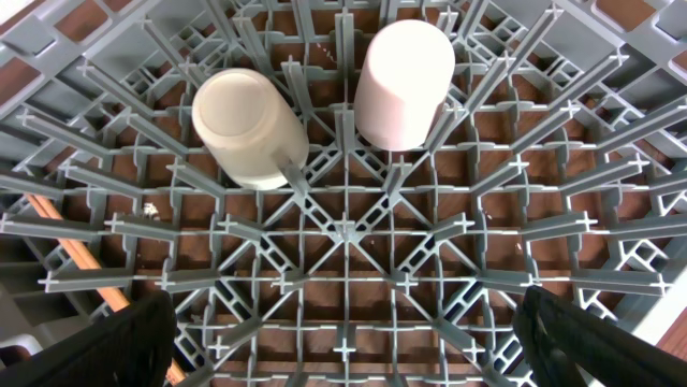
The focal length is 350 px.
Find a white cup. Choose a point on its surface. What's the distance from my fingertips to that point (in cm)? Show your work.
Where the fingertips would meet: pixel (339, 320), depth ≈ 9.5 cm
White cup: pixel (249, 128), depth ≈ 21.8 cm
Ahead = object depth - fingertip depth = 21.8 - 9.5 = 12.3 cm
Right of the fingertips ≈ -5.7 cm
Down from the fingertips ≈ -7.4 cm
Total distance = √(ahead² + right² + down²) = √(12.3² + (-5.7)² + (-7.4)²) = 15.4 cm
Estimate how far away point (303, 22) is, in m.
0.31
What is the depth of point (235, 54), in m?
0.34
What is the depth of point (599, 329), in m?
0.07
